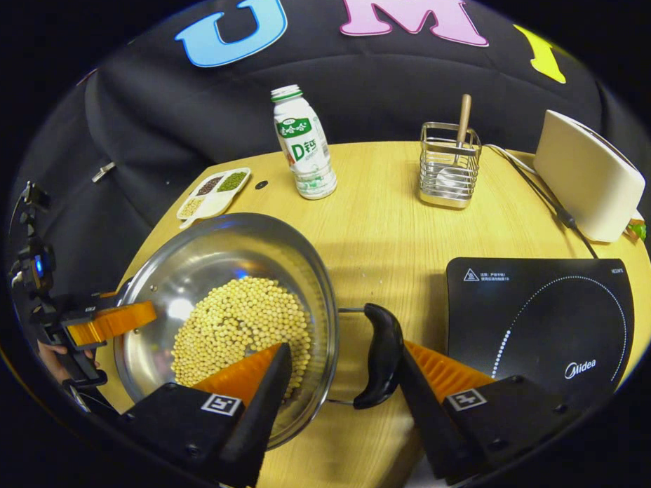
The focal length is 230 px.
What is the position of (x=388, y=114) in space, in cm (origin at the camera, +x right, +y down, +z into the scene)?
(16.0, -39.3, 49.2)

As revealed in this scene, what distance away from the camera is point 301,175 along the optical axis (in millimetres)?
325

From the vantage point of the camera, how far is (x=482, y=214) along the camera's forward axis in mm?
258

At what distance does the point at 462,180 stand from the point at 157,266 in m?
0.406

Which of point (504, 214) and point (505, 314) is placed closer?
point (505, 314)

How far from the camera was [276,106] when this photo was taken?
0.804ft

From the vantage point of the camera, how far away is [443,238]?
0.820ft

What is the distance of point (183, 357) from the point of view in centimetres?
18.7

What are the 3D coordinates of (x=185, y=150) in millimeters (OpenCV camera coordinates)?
(-453, -340, 562)

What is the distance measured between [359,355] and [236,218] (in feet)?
0.645

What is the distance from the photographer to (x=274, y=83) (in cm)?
45.8

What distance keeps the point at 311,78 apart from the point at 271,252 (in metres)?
0.535

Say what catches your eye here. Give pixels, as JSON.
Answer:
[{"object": "black induction cooktop", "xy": [541, 320]}]

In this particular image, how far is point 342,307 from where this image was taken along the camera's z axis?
225 millimetres

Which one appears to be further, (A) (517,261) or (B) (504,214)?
(B) (504,214)

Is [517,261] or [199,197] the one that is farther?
[199,197]

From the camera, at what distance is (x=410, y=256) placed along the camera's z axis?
24.6cm

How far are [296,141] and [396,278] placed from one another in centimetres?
23.5
